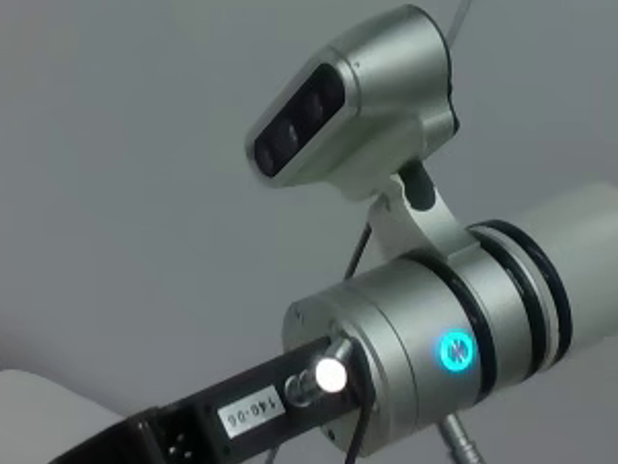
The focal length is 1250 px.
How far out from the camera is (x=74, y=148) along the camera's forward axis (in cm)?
90.6

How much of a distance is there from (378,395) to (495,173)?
422 mm

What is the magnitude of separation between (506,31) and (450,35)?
1.43 inches

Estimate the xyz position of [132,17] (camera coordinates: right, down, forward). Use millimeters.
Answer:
(-128, -156, 894)

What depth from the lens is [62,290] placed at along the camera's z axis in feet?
2.99

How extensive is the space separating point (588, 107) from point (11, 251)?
0.42 meters

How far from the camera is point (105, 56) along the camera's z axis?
0.90 meters

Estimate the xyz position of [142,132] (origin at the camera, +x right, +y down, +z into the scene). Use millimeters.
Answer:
(-120, -72, 896)

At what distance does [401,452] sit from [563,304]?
0.40m

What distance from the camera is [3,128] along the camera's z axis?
0.92 m

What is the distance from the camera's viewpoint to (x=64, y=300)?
911 millimetres

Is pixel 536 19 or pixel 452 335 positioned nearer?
pixel 452 335

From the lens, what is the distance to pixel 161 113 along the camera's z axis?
89.3cm

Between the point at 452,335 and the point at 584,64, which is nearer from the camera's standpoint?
the point at 452,335

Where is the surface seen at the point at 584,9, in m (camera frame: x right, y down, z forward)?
(0.179, -0.147, 0.838)

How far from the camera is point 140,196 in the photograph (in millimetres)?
897

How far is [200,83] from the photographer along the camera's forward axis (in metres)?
0.89

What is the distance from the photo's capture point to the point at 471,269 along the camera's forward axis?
0.48m

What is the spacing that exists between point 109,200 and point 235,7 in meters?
0.17

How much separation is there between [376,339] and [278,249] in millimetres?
428
